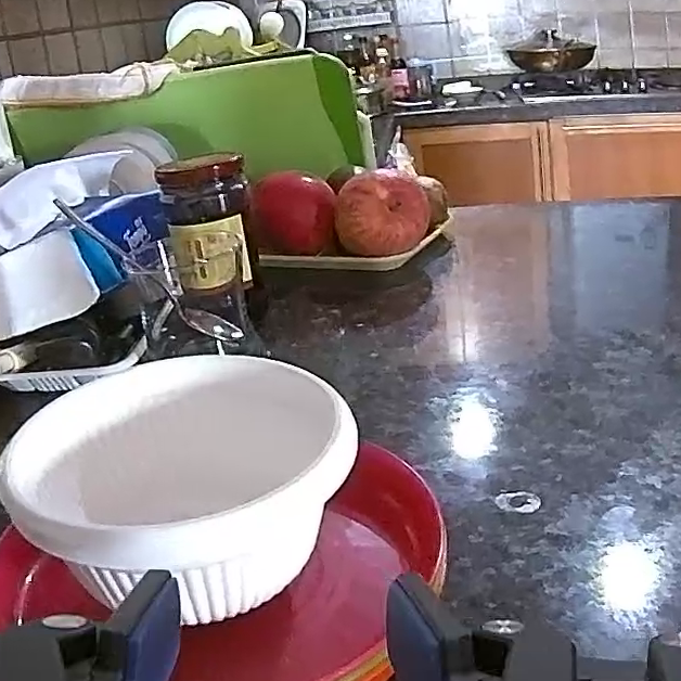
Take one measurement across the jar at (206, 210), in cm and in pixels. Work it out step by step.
Actual size ≈ 9.7 cm
Edges: (197, 157), (220, 292)
Size in the image = √((220 − 197)² + (292 − 157)²) = 137 px
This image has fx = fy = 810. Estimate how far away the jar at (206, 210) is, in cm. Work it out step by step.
Depth = focal length × actual size / size in the image = 810 × 9.7 / 137 = 57.4 cm
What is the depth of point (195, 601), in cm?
26.0
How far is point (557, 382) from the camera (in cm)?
45.6
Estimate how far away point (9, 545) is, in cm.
32.8
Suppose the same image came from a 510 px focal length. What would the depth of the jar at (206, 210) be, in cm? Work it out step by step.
Depth = focal length × actual size / size in the image = 510 × 9.7 / 137 = 36.1 cm
